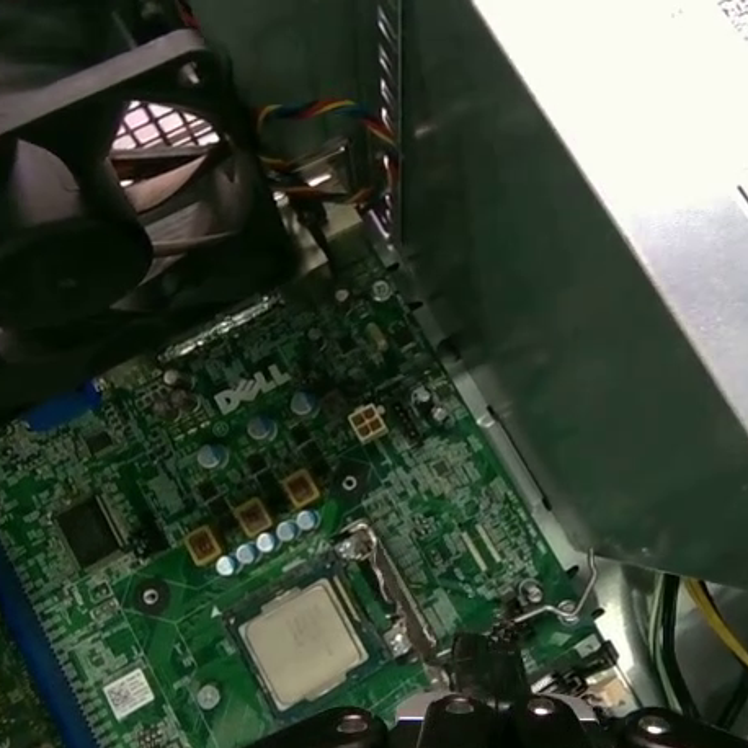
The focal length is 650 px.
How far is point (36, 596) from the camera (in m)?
0.210
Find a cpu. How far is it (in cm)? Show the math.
Position in the image: (304, 639)
Endpoints: (277, 597), (327, 690)
Size in pixels = √((327 − 277)² + (690 − 597)²) = 106 px
Physical size ≈ 3.4 cm
Distance from the camera = focal length × physical size / size in pixels = 650 × 3.4 / 106 = 20.8 cm
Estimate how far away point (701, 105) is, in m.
0.100
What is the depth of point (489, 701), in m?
0.119
